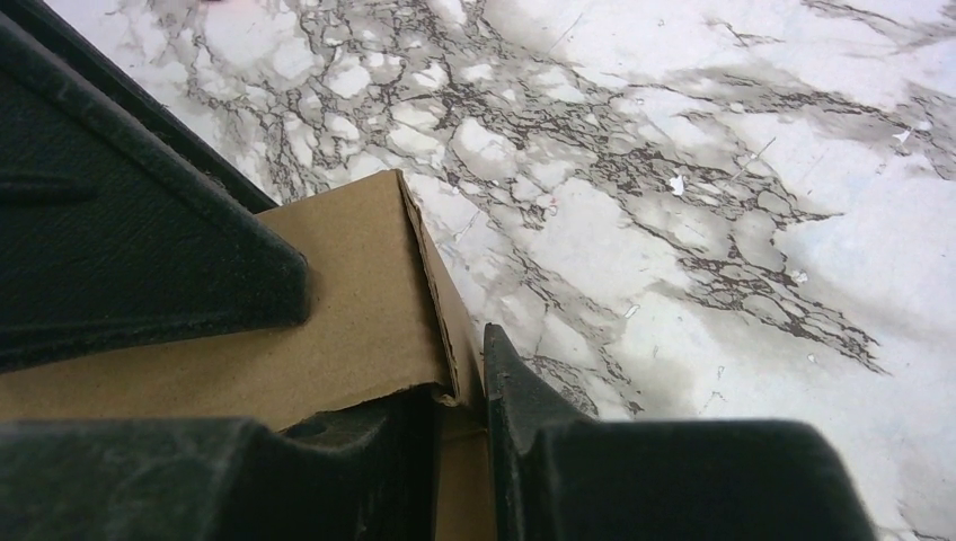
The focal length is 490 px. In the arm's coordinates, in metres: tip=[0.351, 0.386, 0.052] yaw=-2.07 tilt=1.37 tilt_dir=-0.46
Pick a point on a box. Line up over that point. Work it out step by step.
Box: pixel (383, 343)
Where the gripper would land: (463, 335)
Error right in the image ~ 0.000 m
Error up in the image ~ -0.024 m
Image right, in the arm's axes = (cos(yaw), sin(yaw)) = (cos(-2.07), sin(-2.07)) = (-0.479, -0.878)
Image up, in the arm's axes = (-sin(yaw), cos(yaw)) = (0.878, -0.479)
Move = error right * image right + error up * image up = 0.000 * (-0.479, -0.878) + (-0.024) * (0.878, -0.479) = (-0.021, 0.011) m
New position = tip + move = (0.351, 0.386) + (-0.021, 0.011) = (0.330, 0.397) m
Distance to move = sqrt((-0.021)**2 + 0.011**2) = 0.024 m
Lined up before moving (within 0.02 m)? 0.024 >= 0.02, so no
